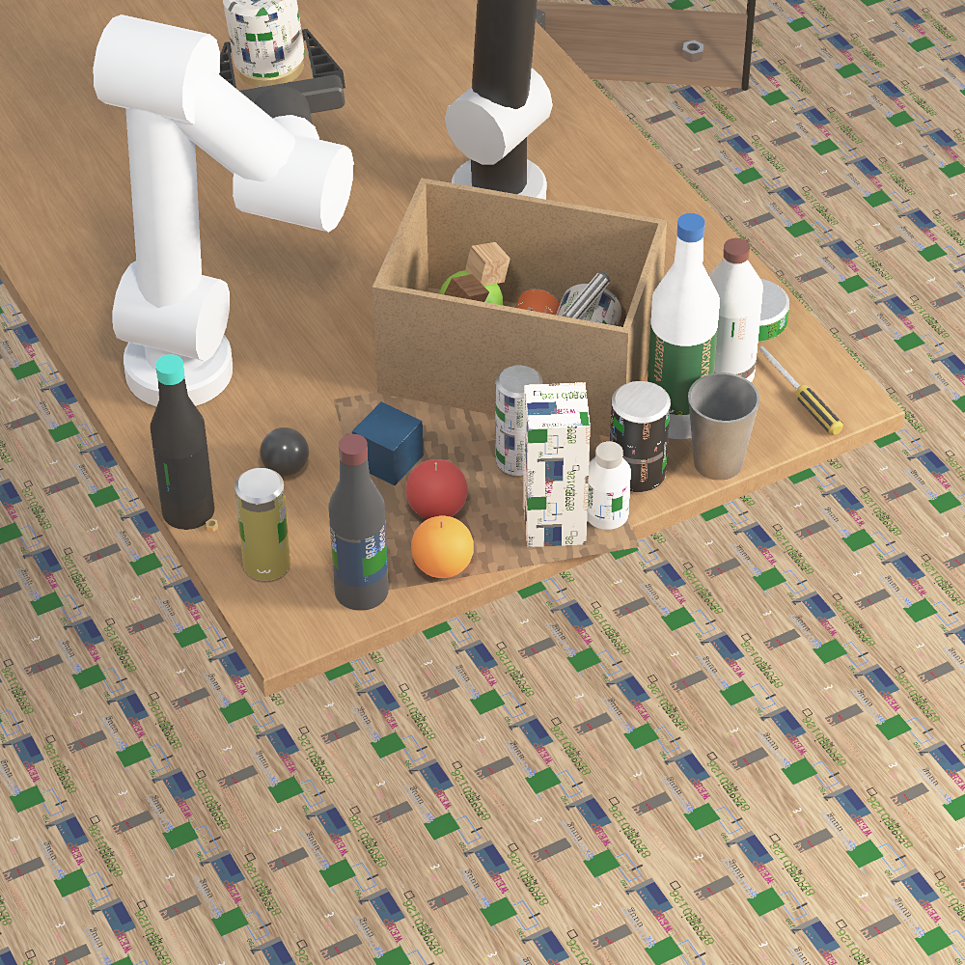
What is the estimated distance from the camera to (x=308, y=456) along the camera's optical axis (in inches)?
117.66

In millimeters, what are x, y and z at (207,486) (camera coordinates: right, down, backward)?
(-308, 5, -2922)

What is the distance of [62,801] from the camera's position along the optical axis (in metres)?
3.838

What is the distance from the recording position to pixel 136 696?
13.037ft

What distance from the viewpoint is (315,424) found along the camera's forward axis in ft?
10.046

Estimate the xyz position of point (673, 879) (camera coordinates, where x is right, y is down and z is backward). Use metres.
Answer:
(0.274, 0.570, -3.736)

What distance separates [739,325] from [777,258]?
5.476ft

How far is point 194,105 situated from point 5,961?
1406 mm

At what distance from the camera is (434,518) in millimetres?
2875

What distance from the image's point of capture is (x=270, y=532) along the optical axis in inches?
111.53

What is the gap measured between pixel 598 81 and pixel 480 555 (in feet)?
7.454

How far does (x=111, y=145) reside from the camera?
3.420 m

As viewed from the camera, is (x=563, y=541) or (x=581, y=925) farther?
(x=581, y=925)

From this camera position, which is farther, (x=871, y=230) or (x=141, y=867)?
(x=871, y=230)

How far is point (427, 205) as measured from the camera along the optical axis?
3.123m

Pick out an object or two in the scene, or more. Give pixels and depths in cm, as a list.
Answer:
- bottle (180,451): 285.5 cm
- cube (487,263): 304.2 cm

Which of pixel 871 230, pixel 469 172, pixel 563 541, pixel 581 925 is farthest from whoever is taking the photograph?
pixel 871 230

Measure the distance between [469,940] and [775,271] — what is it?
150.4 cm
